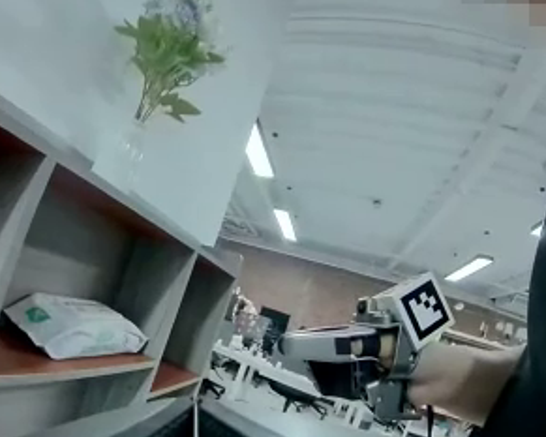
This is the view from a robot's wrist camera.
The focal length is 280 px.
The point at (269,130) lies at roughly 2.9 metres from the camera.
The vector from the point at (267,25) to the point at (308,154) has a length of 2.2 metres.
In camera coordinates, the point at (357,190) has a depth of 3.5 metres.
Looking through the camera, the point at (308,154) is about 3.2 metres away.
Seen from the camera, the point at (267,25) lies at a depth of 1.0 metres.
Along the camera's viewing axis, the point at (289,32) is 1.8 metres out.
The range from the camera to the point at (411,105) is 2.2 metres.
